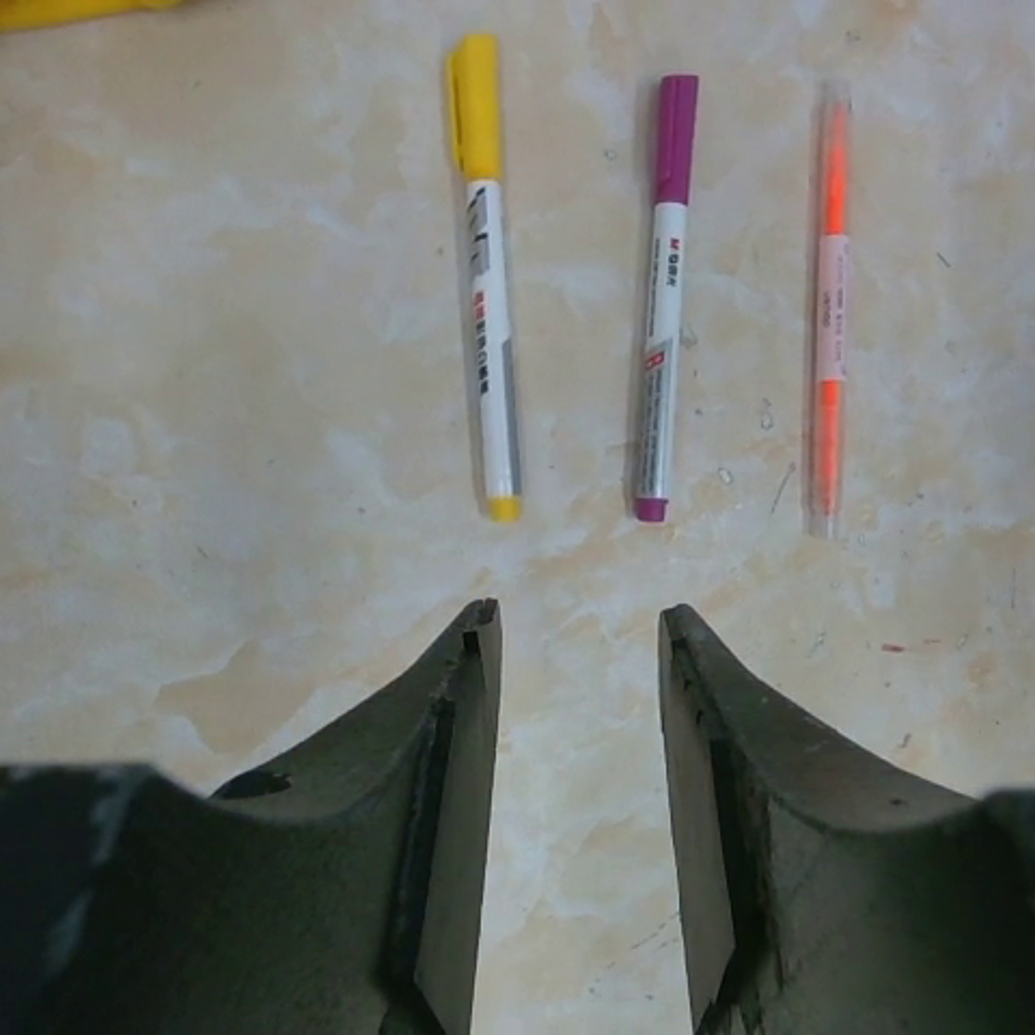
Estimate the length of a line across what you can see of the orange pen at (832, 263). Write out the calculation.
True size ≈ 15.4 cm
Endpoints: (825, 535), (838, 83)
Apparent size = √((838 - 825)² + (535 - 83)²) = 452 px
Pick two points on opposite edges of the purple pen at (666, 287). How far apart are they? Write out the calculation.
True size ≈ 13.8 cm
Endpoints: (652, 523), (679, 77)
Apparent size = √((679 - 652)² + (523 - 77)²) = 447 px
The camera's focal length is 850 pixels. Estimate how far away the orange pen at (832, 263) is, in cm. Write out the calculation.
Distance = focal length × true size / apparent size = 850 × 15.4 / 452 = 29.0 cm
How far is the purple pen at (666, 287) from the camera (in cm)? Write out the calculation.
Distance = focal length × true size / apparent size = 850 × 13.8 / 447 = 26.2 cm
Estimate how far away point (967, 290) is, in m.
0.30
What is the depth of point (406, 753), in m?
0.08
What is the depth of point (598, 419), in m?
0.27
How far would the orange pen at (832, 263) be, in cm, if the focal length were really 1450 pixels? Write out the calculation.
Distance = focal length × true size / apparent size = 1450 × 15.4 / 452 = 49.4 cm
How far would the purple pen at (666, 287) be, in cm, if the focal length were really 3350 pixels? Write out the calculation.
Distance = focal length × true size / apparent size = 3350 × 13.8 / 447 = 103.4 cm
